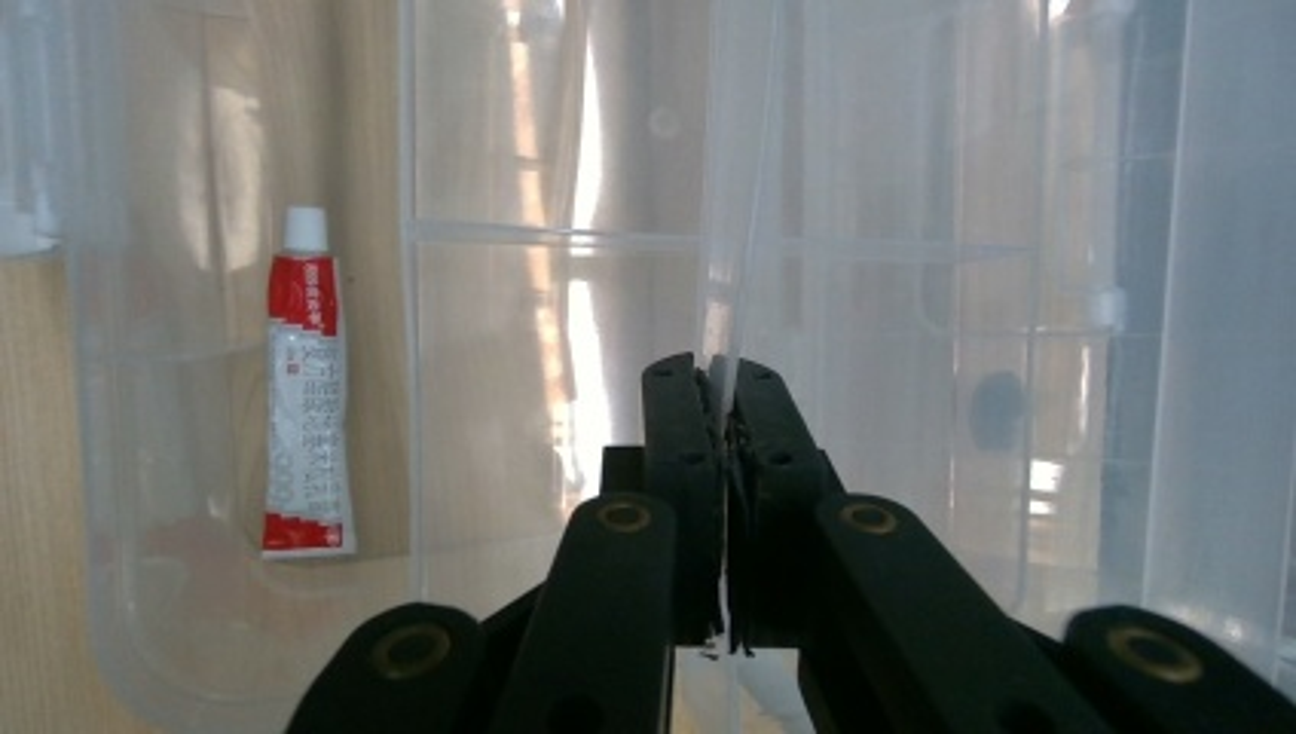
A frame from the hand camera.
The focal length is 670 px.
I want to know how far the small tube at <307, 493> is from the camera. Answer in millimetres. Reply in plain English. Seen from the camera, the small tube at <307, 493> lies at a depth of 245 millimetres.
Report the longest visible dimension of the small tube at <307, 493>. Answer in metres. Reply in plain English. From one end to the other, the small tube at <307, 493> is roughly 0.128 metres.
